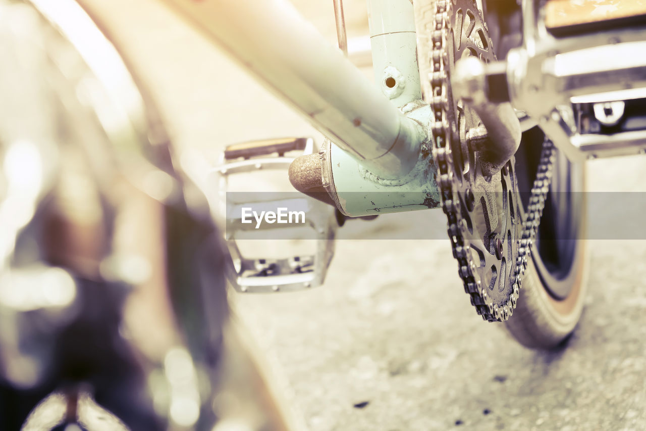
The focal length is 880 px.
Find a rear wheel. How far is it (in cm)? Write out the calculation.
Location: (551, 252)
Edges: (542, 134), (548, 347)
Span in pixels = √((548 - 542)² + (347 - 134)²) = 213 px
Real span ≈ 17.8 cm
Distance from the camera = focal length × real span / span in pixels = 880 × 17.8 / 213 = 73.5 cm
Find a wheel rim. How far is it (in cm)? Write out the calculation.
Location: (555, 217)
Edges: (537, 127), (564, 298)
Span in pixels = √((564 - 537)² + (298 - 127)²) = 173 px
Real span ≈ 14.9 cm
Distance from the camera = focal length × real span / span in pixels = 880 × 14.9 / 173 = 75.8 cm
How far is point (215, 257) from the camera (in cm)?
46.4
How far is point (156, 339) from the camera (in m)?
0.446
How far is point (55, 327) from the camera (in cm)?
43.4
